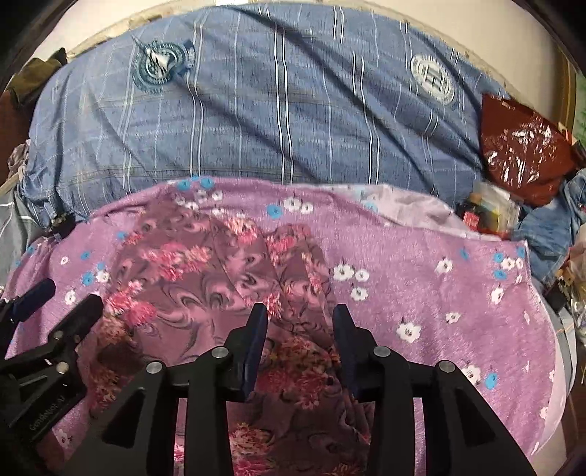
Input: Find a mauve floral garment and give the pixel. Return JSON.
Output: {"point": [205, 286]}
Input: The spot at (136,213) from the spot at (417,115), distance? (in inches) Return JSON.
Output: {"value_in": 21.6}
